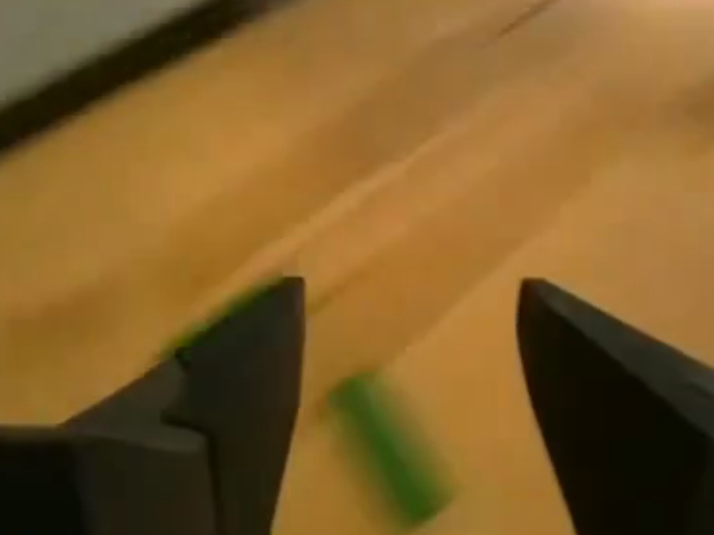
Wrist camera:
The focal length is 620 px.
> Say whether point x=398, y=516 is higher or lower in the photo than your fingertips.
lower
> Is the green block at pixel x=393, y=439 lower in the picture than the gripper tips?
yes
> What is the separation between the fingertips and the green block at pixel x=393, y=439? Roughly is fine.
~0.24 meters
